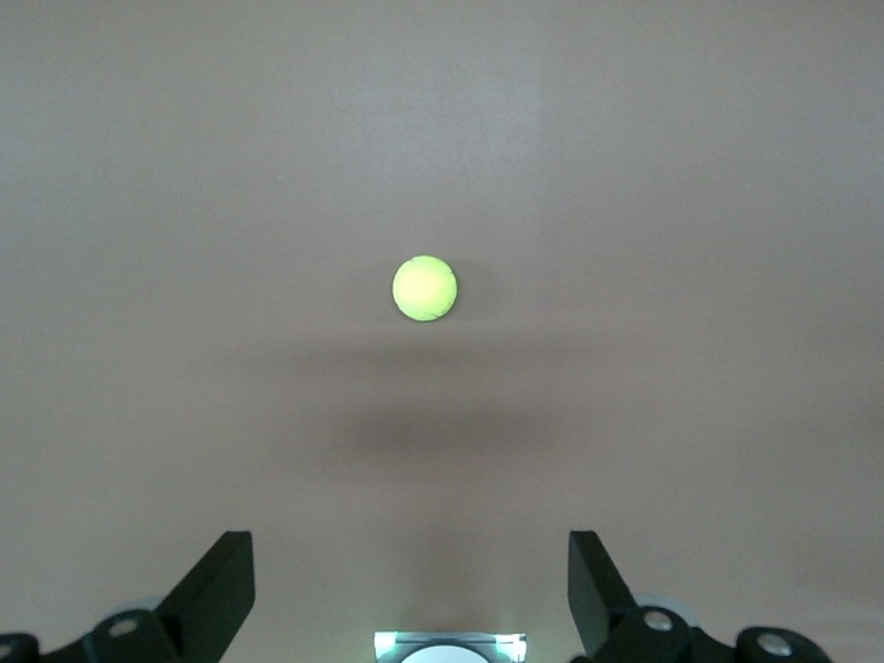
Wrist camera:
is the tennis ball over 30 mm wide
Yes
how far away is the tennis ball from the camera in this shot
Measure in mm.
530 mm
